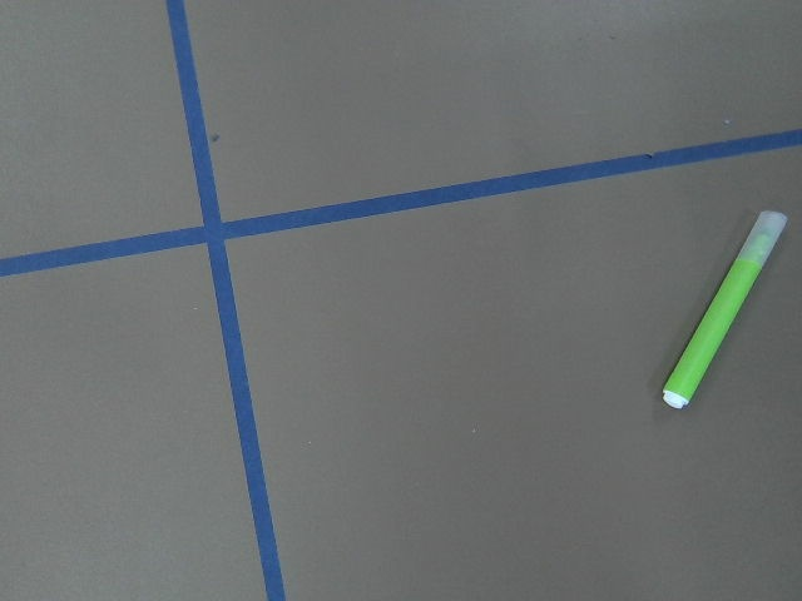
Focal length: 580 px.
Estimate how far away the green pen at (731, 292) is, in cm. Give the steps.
Real span ≈ 13.6 cm
Edges: (670, 405), (776, 212)
Span in the image = √((776 − 670)² + (405 − 212)²) = 220 px
Depth = focal length × real span / span in the image = 580 × 13.6 / 220 = 35.9 cm
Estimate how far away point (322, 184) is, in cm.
34.8
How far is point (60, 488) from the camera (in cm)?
33.2
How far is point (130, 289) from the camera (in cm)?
33.9
